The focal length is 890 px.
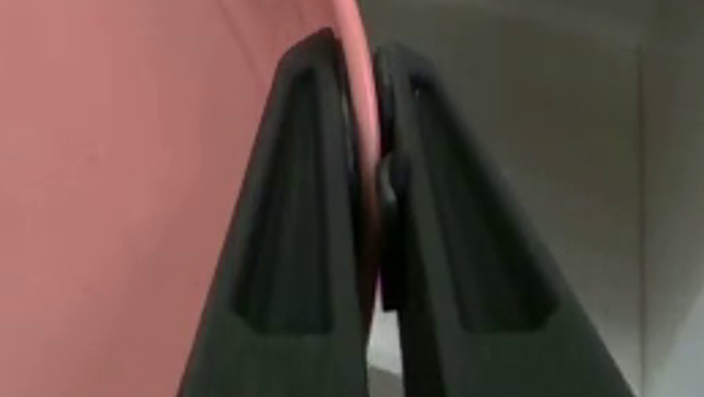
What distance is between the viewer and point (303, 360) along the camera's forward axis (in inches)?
3.03

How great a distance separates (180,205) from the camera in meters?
0.145

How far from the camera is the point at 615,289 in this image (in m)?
0.567

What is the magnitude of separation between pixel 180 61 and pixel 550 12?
73.5 cm

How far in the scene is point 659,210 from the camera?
0.581 meters

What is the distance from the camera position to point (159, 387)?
0.143 meters

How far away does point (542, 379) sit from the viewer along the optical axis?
7.7cm

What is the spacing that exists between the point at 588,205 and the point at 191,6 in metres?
0.518

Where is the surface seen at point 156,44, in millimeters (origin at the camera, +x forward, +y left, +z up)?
(148, 34, 26)

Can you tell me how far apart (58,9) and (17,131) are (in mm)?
24

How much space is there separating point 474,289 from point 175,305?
0.229 feet

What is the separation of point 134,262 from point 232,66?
38 millimetres

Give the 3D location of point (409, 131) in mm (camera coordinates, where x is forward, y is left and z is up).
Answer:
(102, -6, 8)

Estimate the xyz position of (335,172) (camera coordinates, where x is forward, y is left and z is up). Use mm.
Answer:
(95, 2, 3)

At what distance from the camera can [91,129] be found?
0.155m

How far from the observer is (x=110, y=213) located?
0.499 feet

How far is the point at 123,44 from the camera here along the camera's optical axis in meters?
0.151
